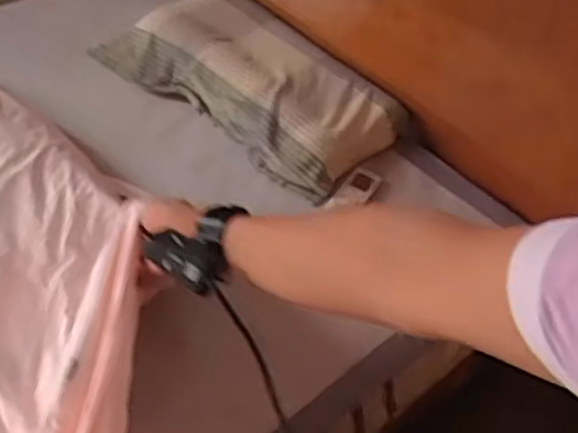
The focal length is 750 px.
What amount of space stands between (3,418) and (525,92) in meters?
1.011

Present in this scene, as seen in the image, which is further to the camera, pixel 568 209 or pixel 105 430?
pixel 568 209

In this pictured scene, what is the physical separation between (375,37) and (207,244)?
3.489 feet

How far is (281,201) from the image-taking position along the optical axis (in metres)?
1.370

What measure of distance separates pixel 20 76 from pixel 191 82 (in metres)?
0.381

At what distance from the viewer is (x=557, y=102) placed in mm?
1358

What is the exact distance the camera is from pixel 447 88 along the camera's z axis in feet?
4.725

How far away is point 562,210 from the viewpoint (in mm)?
1409

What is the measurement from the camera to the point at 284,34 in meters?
1.687

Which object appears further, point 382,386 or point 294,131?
point 294,131

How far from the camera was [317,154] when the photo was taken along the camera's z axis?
137.2cm

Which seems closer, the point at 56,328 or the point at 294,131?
the point at 56,328

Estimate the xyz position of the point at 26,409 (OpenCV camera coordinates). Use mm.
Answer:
(-346, 255, 985)

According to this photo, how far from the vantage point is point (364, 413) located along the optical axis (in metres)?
1.140

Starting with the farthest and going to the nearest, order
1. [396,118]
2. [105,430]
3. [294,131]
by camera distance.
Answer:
1. [396,118]
2. [294,131]
3. [105,430]

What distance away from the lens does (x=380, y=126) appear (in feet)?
4.808

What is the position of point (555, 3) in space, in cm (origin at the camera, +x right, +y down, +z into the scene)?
(47.1, -37.8, 135.2)

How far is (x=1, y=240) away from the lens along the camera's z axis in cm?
115.2

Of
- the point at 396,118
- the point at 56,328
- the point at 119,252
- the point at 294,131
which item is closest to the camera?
the point at 119,252

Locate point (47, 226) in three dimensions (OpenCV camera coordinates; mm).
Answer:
(-380, 16, 1164)

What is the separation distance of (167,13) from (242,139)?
0.385m

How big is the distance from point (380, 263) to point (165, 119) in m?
1.126

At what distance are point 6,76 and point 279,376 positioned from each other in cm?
89.2
